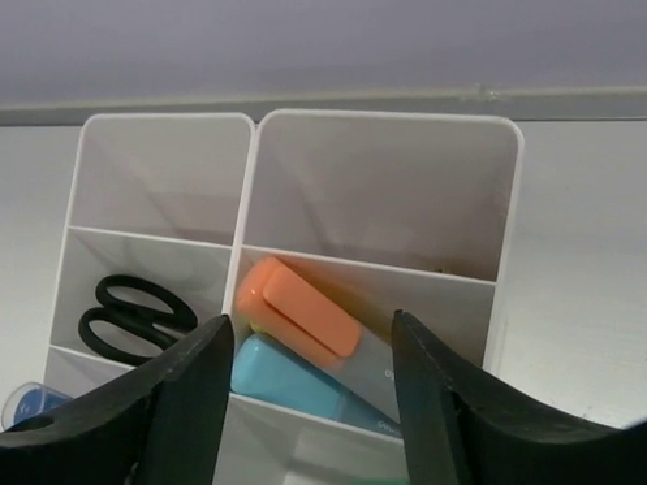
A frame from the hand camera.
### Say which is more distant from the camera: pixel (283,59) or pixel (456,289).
Pixel (283,59)

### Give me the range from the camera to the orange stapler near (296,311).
17.6 centimeters

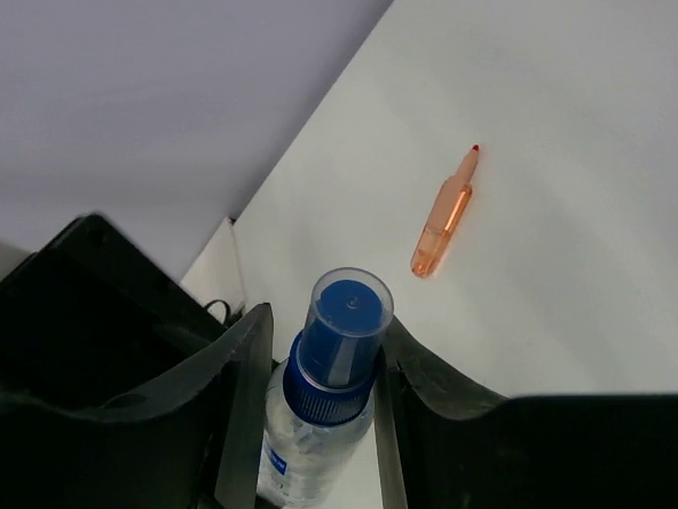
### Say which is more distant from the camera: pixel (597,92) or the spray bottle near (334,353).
Pixel (597,92)

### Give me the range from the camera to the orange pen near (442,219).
37.3 centimeters

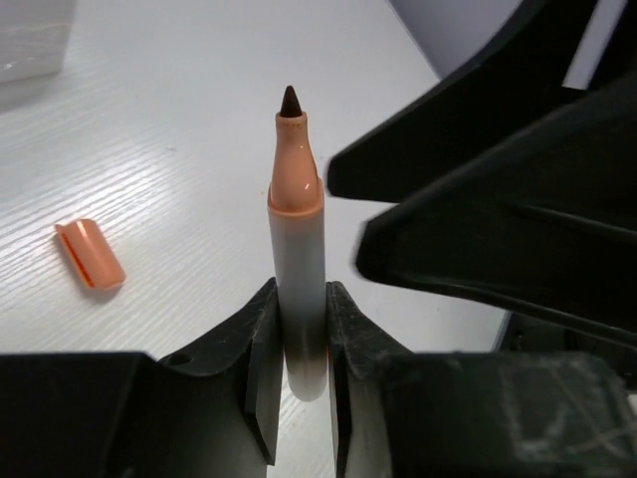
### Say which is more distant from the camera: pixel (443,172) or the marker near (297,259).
Pixel (443,172)

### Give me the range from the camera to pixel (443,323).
39.8 centimeters

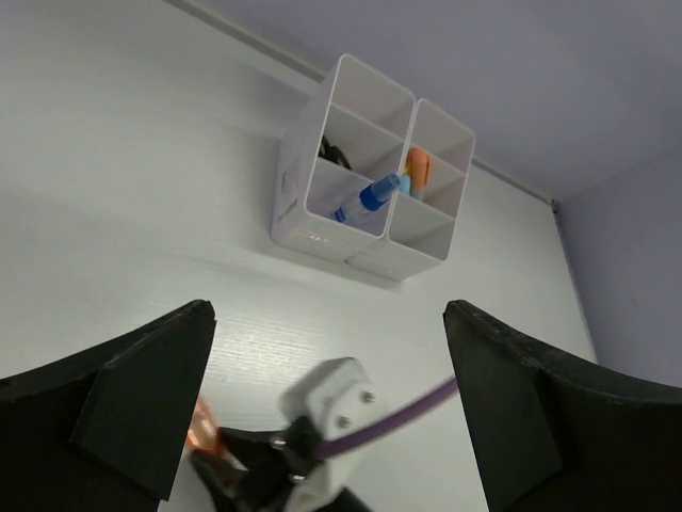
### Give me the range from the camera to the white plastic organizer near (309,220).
38.1 centimeters

